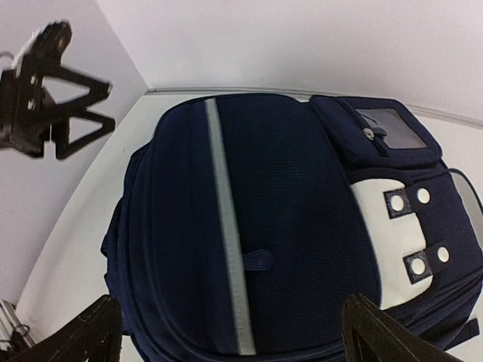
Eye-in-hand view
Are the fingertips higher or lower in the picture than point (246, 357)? higher
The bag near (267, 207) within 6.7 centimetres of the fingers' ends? nope
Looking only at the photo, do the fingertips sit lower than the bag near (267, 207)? yep
